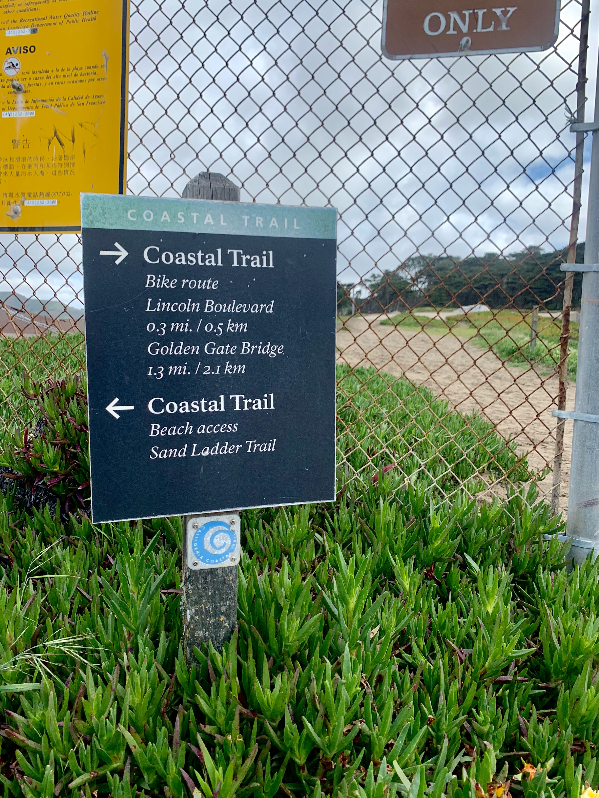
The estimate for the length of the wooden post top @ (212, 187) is 0.1 m.
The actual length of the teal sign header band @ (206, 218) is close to 0.4 m.
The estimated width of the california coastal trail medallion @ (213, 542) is 0.1 m.
